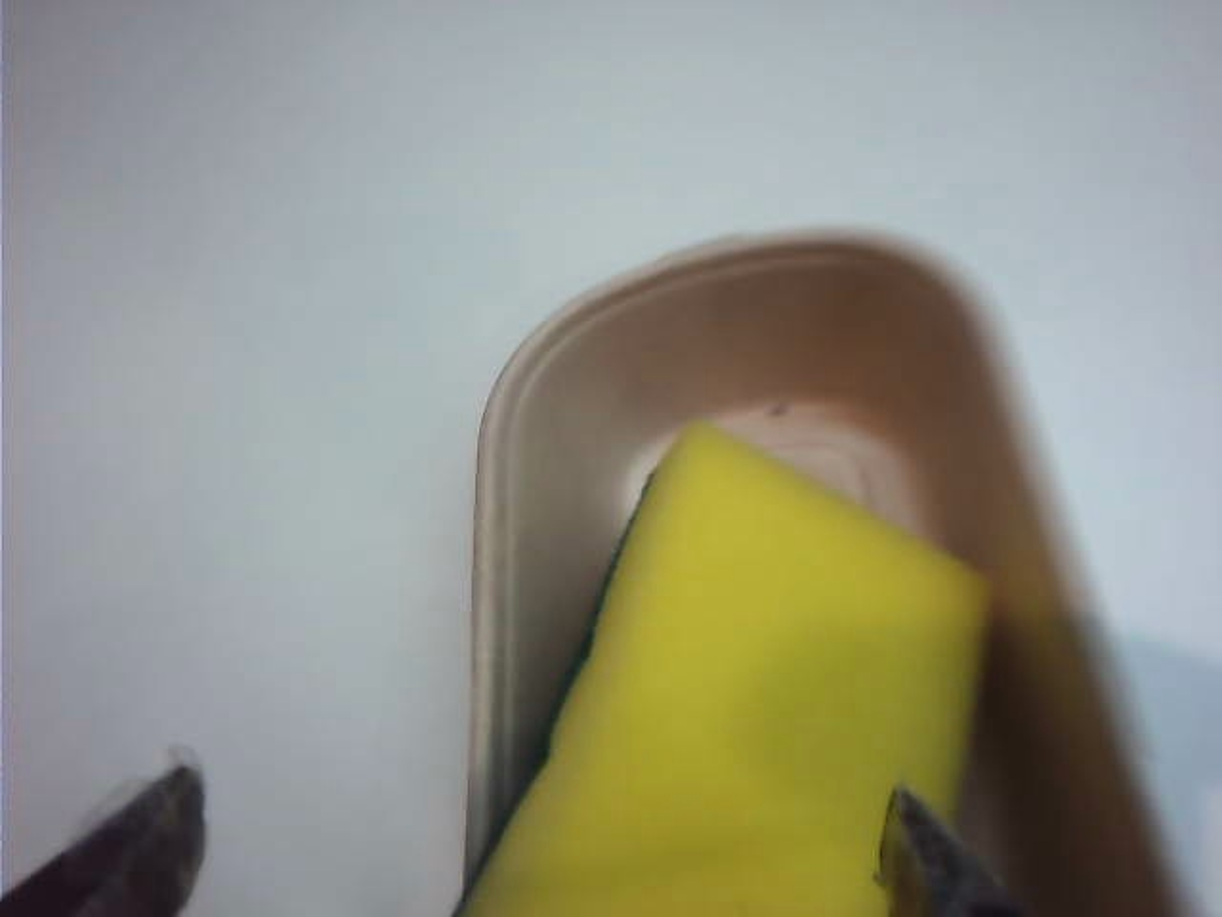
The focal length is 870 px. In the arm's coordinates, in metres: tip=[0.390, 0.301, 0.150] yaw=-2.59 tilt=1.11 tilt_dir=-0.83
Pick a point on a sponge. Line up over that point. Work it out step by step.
Sponge: at (764, 688)
Where the gripper would land: (683, 849)
Gap right in the image ≈ 0.013 m
Gap up in the image ≈ 0.026 m
Image right, in the arm's axes = (cos(yaw), sin(yaw)) = (cos(-2.59), sin(-2.59)) = (-0.852, -0.524)
Image up, in the arm's axes = (-sin(yaw), cos(yaw)) = (0.524, -0.852)
Move = gap right × image right + gap up × image up = 0.013 × (-0.852, -0.524) + 0.026 × (0.524, -0.852) = (0.003, -0.029) m
New position = tip + move = (0.390, 0.301) + (0.003, -0.029) = (0.393, 0.272) m
Length of the move = √(0.003² + (-0.029)²) = 0.029 m
Already lined up (within 0.02 m)? 0.029 ≥ 0.02, so no
